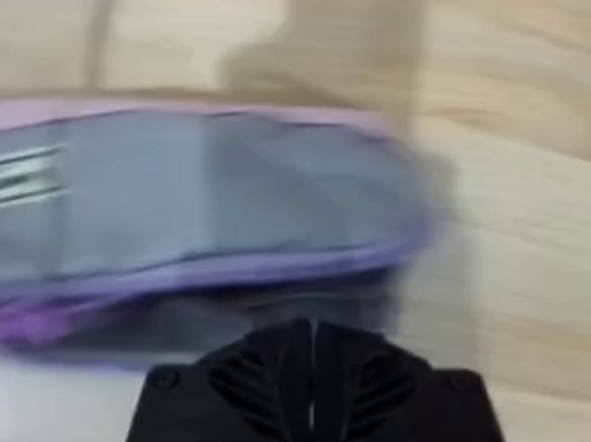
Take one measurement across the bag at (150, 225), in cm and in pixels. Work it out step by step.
Physical size: about 10.3 cm
Edges: (145, 367), (155, 105)
Apparent size = sqrt((155 - 145)^2 + (367 - 105)^2) = 262 px
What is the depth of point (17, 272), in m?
0.22
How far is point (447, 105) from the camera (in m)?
0.28
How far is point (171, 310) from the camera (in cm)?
22.5
